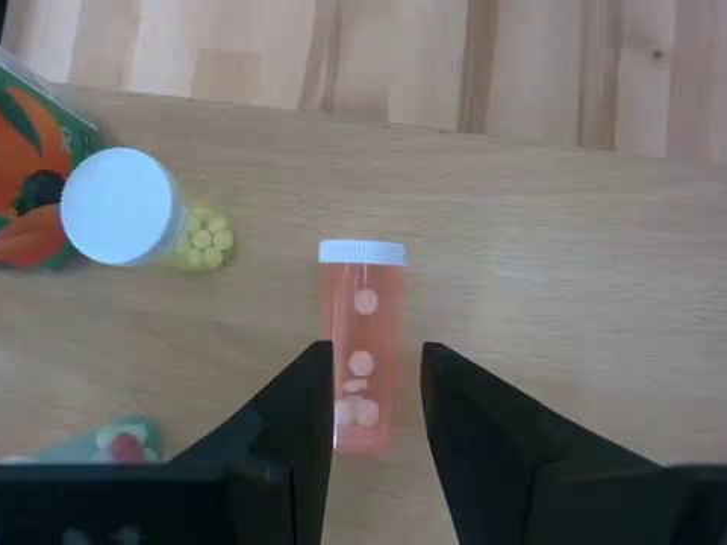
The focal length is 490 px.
**Question:** Where along the depth axis is pixel (527, 418), counting from the camera? In millimetres, please. Roughly is fine.
**Answer:** 71 mm

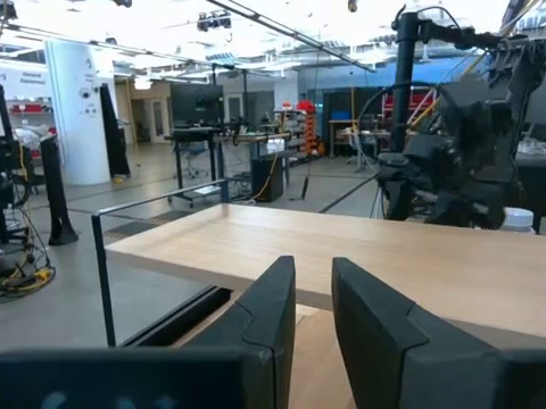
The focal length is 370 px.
**Question:** Where along the depth axis is pixel (106, 36), counting from the camera? In millimetres, please. Roughly is fine.
**Answer:** 4260 mm

